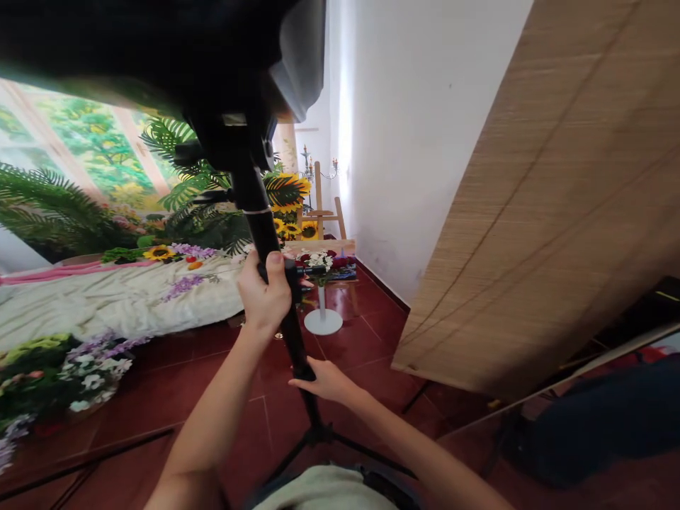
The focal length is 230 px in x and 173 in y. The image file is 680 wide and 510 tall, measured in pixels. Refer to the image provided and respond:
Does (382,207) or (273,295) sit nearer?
(273,295)

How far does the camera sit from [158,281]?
5.175 feet

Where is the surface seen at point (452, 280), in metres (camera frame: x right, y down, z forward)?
(0.347, 0.105, 0.742)

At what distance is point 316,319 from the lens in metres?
1.62

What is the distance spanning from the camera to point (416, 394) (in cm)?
128.1

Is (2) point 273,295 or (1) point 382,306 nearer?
(2) point 273,295

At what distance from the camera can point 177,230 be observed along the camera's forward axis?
1277 mm

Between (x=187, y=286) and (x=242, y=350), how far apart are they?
1256 millimetres

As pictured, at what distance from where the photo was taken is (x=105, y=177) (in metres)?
1.58

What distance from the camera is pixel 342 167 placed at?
6.894 feet

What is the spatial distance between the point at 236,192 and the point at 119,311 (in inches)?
72.18

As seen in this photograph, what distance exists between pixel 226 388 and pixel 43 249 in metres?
3.26

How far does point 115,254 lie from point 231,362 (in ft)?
7.27

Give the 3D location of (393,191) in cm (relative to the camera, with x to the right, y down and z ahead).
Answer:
(37.9, -61.0, 168.9)

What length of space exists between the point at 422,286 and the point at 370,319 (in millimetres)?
1054

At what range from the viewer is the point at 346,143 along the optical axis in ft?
6.14

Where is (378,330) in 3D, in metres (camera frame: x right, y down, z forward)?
(0.282, 0.755, 1.734)

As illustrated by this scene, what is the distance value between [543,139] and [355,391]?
689mm

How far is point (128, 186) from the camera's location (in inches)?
67.30

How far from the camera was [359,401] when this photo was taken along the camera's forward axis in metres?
0.36
